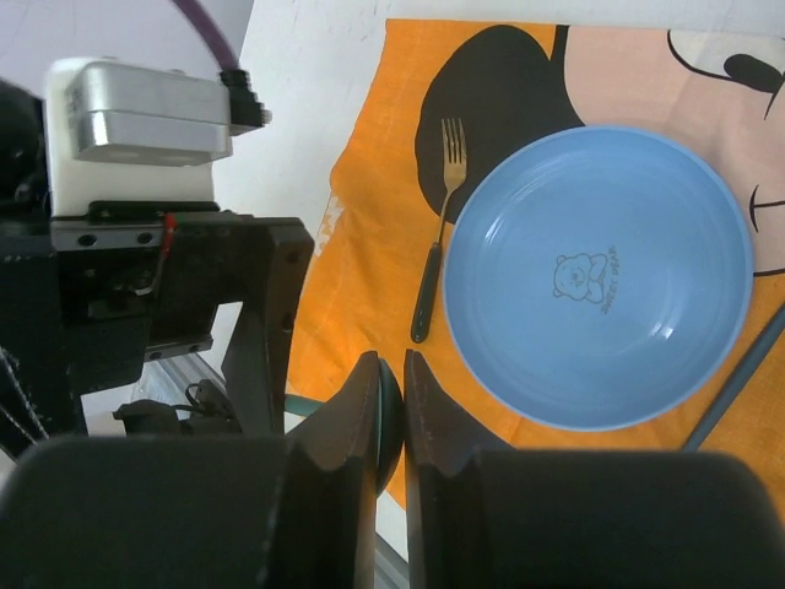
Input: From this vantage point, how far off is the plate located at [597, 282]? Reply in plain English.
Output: The plate located at [597, 282] appears at a camera distance of 32.2 cm.
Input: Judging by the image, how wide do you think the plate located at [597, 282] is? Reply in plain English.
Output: The real-world width of the plate located at [597, 282] is close to 19.3 cm.
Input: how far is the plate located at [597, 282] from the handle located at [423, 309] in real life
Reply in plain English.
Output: The real-world distance between the handle located at [423, 309] and the plate located at [597, 282] is approximately 14.7 cm.
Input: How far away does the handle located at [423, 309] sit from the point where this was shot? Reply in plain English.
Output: Looking through the camera, the handle located at [423, 309] is about 41.5 cm away.
